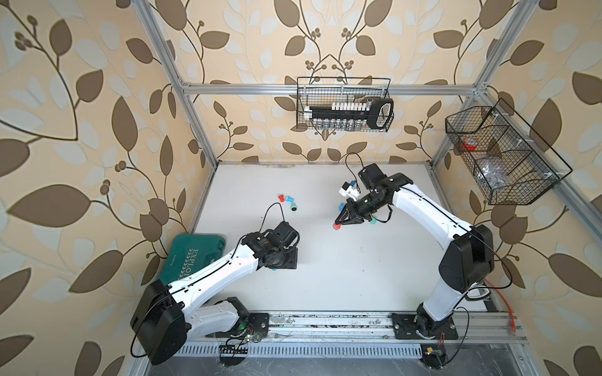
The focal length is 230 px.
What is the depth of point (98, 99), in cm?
59.5
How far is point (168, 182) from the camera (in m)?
0.88
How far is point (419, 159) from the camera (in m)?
1.24
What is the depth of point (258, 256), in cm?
53.9
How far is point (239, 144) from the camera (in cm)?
116.5
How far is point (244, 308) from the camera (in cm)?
67.6
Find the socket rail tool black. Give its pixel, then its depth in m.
(376, 112), 0.846 m
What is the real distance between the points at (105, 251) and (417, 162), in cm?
134.3
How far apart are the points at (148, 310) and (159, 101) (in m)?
0.73
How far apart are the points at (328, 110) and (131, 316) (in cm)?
78.1
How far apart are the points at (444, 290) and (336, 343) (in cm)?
38.3
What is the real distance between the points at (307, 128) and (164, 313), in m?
0.90
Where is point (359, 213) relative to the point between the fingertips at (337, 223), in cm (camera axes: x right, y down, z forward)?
6.1, -4.1, -7.1
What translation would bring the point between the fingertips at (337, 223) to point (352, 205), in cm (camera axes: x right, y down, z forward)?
3.7, -6.7, -7.6
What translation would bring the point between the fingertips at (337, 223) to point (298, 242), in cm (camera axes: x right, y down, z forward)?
-13.0, 3.4, -13.1
